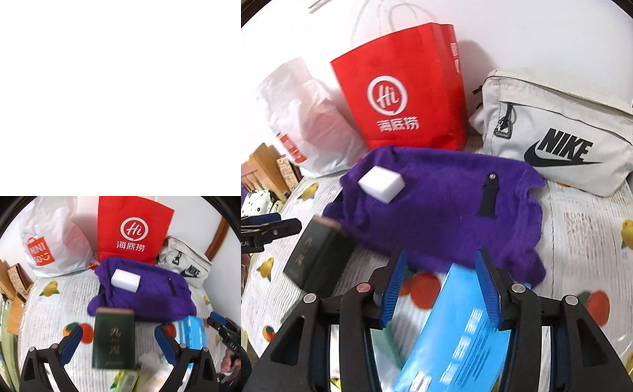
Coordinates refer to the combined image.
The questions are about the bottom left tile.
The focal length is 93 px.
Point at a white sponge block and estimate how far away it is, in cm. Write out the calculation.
Position in the image: (125, 280)
Endpoints: (112, 276), (138, 284)
Size in the image = √((138 - 112)² + (284 - 276)²) = 27 px
Physical size ≈ 8.0 cm
Depth = focal length · physical size / size in the image = 93 · 8.0 / 27 = 27.6 cm
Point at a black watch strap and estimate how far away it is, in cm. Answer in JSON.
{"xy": [171, 287], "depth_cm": 33.0}
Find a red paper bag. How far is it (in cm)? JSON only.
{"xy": [132, 230], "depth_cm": 22.3}
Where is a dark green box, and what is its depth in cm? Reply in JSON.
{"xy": [113, 340], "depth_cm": 15.4}
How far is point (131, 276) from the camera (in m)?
0.273
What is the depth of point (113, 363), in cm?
13.3
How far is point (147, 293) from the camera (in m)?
0.294
